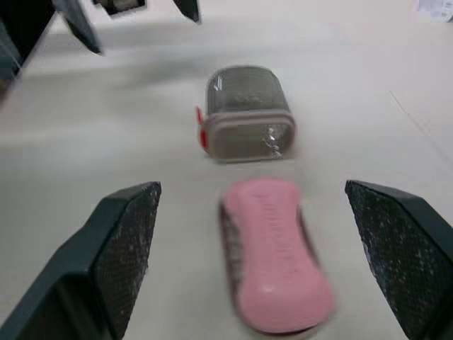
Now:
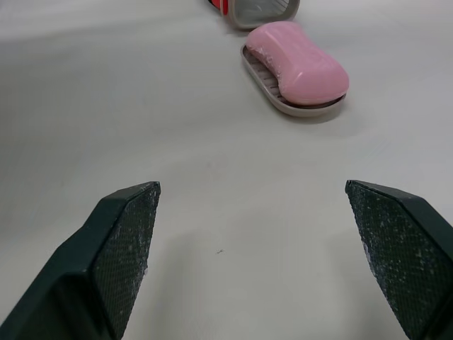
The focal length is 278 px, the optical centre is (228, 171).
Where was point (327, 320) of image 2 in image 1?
out of view
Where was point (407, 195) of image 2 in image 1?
on the gripper
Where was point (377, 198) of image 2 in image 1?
on the gripper
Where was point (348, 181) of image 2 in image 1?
on the gripper
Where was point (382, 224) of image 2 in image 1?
on the gripper
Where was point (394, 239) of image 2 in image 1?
on the gripper
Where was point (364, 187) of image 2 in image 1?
on the gripper
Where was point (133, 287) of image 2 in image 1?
on the gripper
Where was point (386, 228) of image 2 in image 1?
on the gripper
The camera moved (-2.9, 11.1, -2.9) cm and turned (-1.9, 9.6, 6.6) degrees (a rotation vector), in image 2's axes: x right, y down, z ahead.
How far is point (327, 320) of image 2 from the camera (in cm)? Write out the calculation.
Same point in image 1: out of view, so can't triangulate
Estimated depth: about 10.4 cm
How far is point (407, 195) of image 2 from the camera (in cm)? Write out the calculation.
Same point in image 1: it moves with the camera, so can't triangulate
Estimated depth: about 7.8 cm
